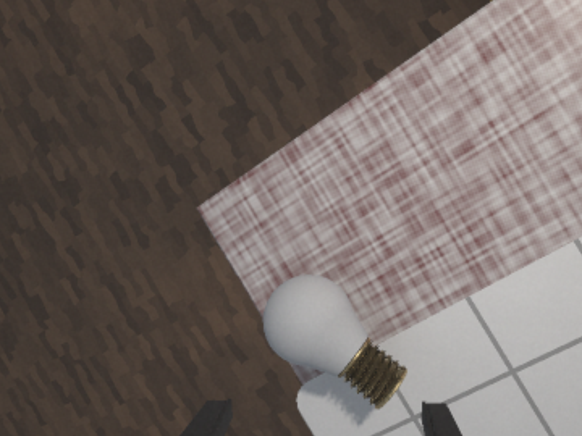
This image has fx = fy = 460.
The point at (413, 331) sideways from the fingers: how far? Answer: Roughly 4.1 cm right.
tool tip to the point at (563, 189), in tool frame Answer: To get to the point at (563, 189): 11.1 cm right, 6.9 cm up and 7.6 cm forward.
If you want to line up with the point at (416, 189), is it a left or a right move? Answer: Right, as far as I can tell.
